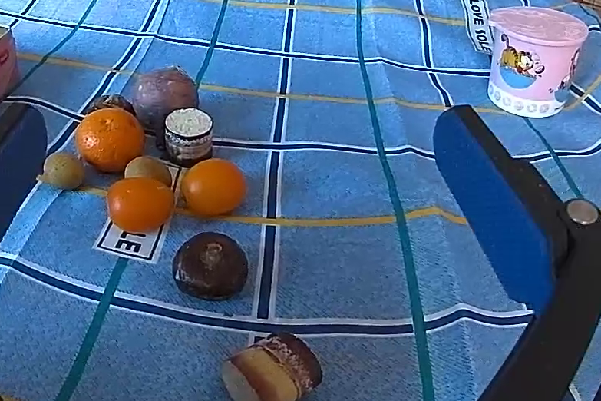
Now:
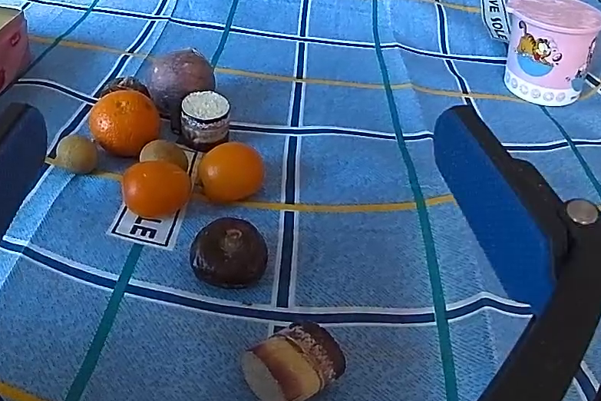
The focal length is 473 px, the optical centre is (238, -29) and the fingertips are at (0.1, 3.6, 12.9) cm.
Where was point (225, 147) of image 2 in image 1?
[207, 163]
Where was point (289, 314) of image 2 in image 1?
[269, 325]
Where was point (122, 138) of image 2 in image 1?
[107, 155]
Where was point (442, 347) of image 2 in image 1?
[420, 357]
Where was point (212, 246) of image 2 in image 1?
[194, 260]
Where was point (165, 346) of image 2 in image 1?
[148, 355]
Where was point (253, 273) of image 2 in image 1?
[233, 285]
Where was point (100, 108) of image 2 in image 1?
[85, 126]
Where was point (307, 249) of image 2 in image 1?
[287, 262]
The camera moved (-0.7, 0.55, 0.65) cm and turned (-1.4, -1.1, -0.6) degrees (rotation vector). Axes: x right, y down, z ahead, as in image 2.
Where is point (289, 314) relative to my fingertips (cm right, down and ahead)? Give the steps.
Same point in image 1: (269, 325)
Lens distortion: too large to triangulate
Depth by eye ~ 17.7 cm
Right of the camera ~ 2.4 cm
Down from the camera ~ 16.0 cm
From the fingertips = (right, down, depth) - fingertips = (2.4, 16.0, 17.7) - (0.1, 3.6, 12.9) = (2.3, 12.4, 4.8) cm
Is that point where the fingertips would close? no
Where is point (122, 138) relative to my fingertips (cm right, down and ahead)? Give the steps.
Same point in image 1: (107, 155)
Lens distortion: too large to triangulate
Depth by eye ~ 27.7 cm
Right of the camera ~ -7.3 cm
Down from the camera ~ 10.5 cm
From the fingertips = (right, down, depth) - fingertips = (-7.3, 10.5, 27.7) - (0.1, 3.6, 12.9) = (-7.4, 6.9, 14.8) cm
Is that point where the fingertips would close? no
